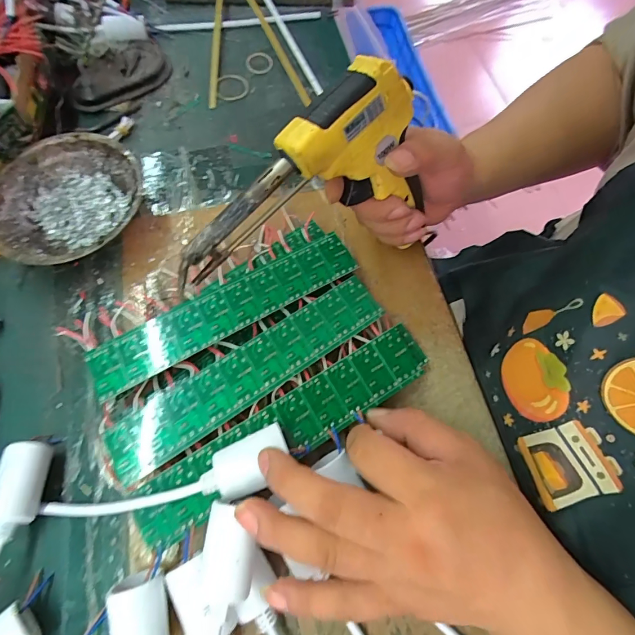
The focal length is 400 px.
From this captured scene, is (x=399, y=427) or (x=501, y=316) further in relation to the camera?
(x=501, y=316)

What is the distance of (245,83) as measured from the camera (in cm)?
41.9

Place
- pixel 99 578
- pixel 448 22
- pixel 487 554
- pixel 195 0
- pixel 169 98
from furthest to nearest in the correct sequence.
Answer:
pixel 448 22 > pixel 195 0 > pixel 169 98 > pixel 99 578 > pixel 487 554

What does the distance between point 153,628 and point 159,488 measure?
0.226 feet

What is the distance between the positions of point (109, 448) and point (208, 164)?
26.5 cm

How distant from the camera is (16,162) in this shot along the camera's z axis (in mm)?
326

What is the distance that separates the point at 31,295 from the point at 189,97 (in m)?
0.253

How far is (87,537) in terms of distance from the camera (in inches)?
10.78

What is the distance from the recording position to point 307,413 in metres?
0.275

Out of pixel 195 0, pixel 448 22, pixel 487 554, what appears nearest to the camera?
pixel 487 554

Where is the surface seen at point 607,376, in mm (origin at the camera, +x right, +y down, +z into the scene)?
(161, 31, 232)

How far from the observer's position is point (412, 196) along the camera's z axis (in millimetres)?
300

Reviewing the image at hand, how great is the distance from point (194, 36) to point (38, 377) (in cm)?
41.2

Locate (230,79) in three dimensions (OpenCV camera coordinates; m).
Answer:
(-0.097, -0.266, 0.421)

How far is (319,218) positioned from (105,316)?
197mm

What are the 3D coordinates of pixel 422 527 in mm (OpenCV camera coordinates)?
(49, 98, 201)

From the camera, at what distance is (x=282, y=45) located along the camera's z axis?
0.438 m

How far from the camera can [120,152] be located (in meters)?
0.333

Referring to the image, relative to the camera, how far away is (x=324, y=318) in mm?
295

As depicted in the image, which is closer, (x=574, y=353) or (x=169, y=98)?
(x=574, y=353)

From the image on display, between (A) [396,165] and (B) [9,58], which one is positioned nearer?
(A) [396,165]

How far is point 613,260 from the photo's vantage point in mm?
223

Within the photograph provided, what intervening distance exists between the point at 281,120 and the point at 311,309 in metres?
0.229
